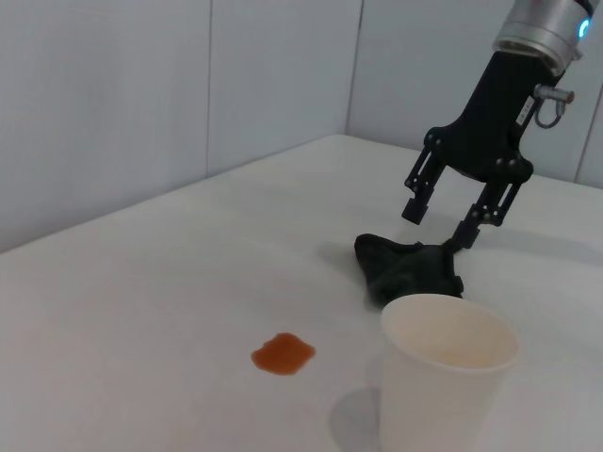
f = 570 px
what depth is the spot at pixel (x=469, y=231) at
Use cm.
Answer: 52.4 cm
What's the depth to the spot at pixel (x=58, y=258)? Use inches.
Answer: 20.1 in
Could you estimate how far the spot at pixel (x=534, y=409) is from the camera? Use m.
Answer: 0.383 m
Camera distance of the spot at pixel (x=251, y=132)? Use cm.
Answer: 80.7 cm
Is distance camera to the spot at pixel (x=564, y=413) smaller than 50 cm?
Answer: Yep
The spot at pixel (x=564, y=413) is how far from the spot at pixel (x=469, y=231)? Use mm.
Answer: 187 mm
